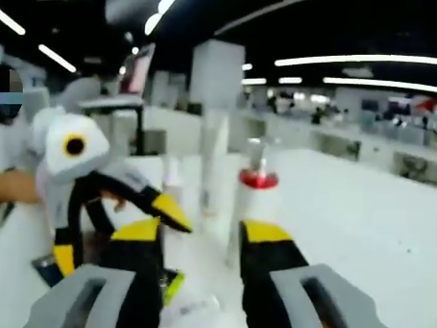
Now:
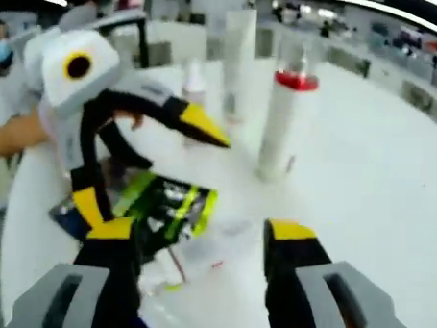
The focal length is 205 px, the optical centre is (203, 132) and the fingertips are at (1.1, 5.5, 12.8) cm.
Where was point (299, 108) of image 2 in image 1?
[258, 204]
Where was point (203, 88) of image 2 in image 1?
[180, 183]
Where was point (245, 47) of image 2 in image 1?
[219, 147]
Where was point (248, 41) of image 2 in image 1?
[221, 142]
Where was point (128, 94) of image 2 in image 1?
[113, 179]
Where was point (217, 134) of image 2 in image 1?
[183, 221]
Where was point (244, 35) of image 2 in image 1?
[218, 136]
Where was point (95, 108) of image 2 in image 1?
[84, 184]
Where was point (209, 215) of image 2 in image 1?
[173, 294]
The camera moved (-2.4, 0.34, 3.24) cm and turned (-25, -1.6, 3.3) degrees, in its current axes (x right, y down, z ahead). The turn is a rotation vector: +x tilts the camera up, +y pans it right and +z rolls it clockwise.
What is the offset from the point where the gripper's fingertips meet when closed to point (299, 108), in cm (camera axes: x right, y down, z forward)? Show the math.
Match in image 1: (258, 204)
Lens distortion: too large to triangulate
Depth ≈ 17.2 cm
Right of the camera ≈ 8.7 cm
Down from the camera ≈ -2.2 cm
Offset = (right, down, depth) - fingertips = (8.7, -2.2, 17.2) - (1.1, 5.5, 12.8) = (7.6, -7.7, 4.4) cm
If I closed now, would that point be between the fingertips? no
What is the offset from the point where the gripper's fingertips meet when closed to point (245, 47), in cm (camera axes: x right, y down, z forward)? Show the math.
Match in image 1: (219, 147)
Lens distortion: too large to triangulate
Depth ≈ 22.1 cm
Right of the camera ≈ 4.9 cm
Down from the camera ≈ -9.9 cm
Offset = (right, down, depth) - fingertips = (4.9, -9.9, 22.1) - (1.1, 5.5, 12.8) = (3.8, -15.4, 9.3) cm
If I closed now, would that point be between the fingertips? no
